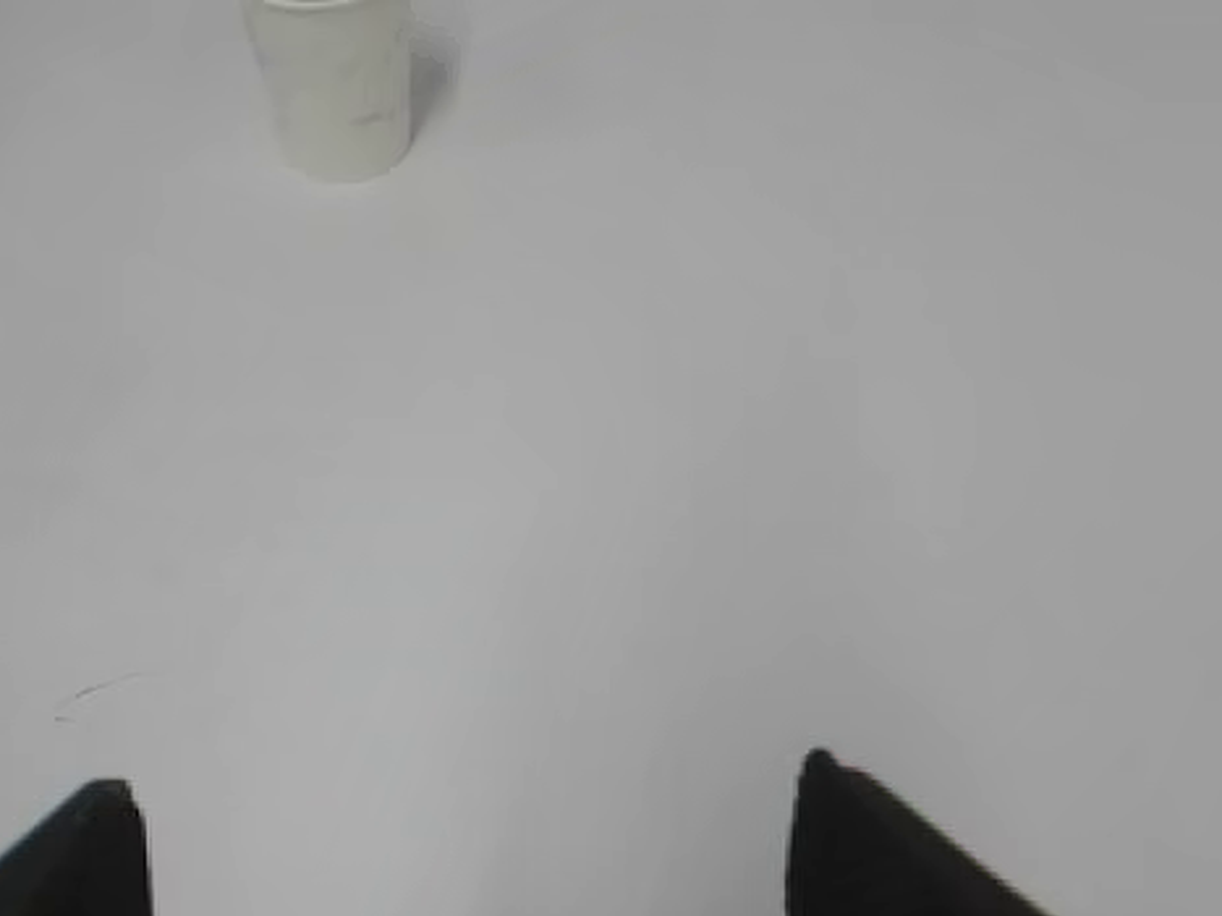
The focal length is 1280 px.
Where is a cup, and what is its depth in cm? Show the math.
Pixel: (331, 85)
Opposite edges: (268, 91), (412, 91)
Span in pixels = 412 - 268 = 144 px
Actual span: about 5.8 cm
Distance = focal length * actual span / span in pixels = 1280 * 5.8 / 144 = 51.6 cm
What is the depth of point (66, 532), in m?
0.423
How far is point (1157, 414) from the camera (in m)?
0.439
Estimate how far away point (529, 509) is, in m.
0.424
